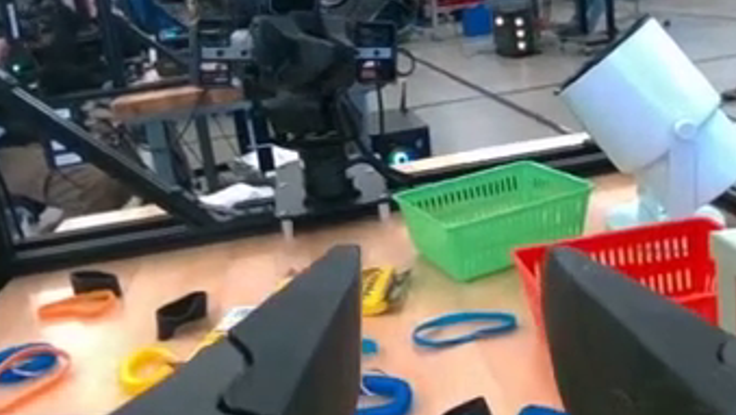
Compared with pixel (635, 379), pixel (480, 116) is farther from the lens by 353.6 centimeters.
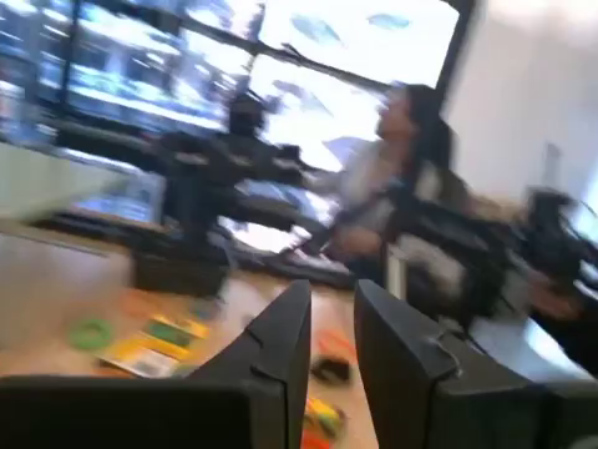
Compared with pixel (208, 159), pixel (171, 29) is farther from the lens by 107.1 centimeters.
